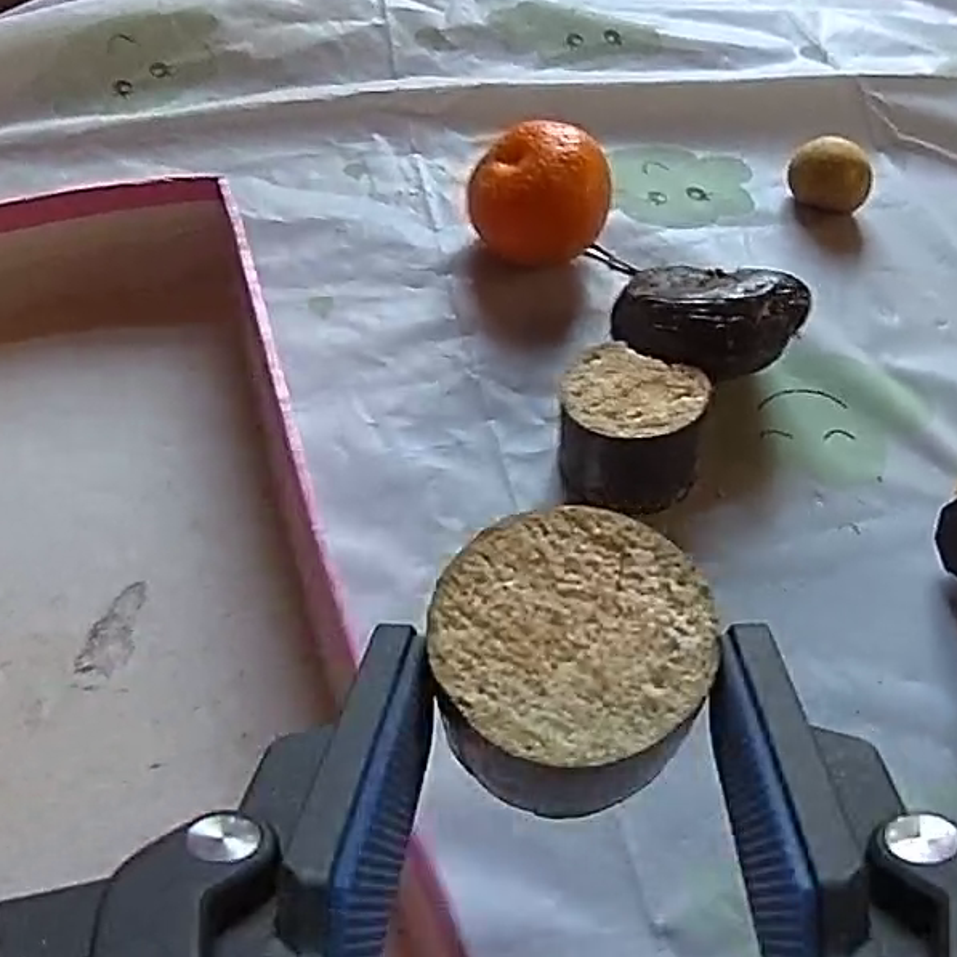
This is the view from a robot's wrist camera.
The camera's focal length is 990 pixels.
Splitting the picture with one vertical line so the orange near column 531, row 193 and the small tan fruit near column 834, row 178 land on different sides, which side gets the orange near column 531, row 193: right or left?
left
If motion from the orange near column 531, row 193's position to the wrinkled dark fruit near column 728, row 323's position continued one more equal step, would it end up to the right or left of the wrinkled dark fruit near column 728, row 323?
right
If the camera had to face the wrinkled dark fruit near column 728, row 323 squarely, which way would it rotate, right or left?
right
